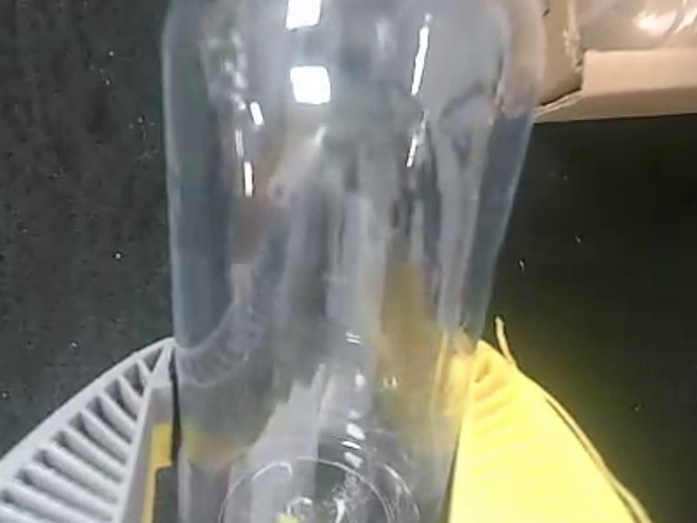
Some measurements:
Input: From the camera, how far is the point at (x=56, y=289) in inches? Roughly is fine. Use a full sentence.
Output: From where the picture was taken, the point at (x=56, y=289) is about 8 inches away.
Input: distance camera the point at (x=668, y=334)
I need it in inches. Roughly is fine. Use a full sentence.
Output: The distance between the lens and the point at (x=668, y=334) is 8 inches.
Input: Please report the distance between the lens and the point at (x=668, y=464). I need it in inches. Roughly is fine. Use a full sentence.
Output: From where the picture was taken, the point at (x=668, y=464) is about 8 inches away.
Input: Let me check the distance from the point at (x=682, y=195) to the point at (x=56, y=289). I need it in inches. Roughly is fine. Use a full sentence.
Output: The point at (x=682, y=195) and the point at (x=56, y=289) sit about 6 inches from each other.
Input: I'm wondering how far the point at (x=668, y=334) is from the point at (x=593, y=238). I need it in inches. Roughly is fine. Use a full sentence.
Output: Going straight from the point at (x=593, y=238) to the point at (x=668, y=334) covers 1 inch.
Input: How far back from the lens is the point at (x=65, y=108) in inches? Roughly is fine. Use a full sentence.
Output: The camera is separated from the point at (x=65, y=108) by 8 inches.
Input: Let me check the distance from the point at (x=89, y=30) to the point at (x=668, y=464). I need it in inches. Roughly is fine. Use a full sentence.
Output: The actual distance between the point at (x=89, y=30) and the point at (x=668, y=464) is close to 7 inches.
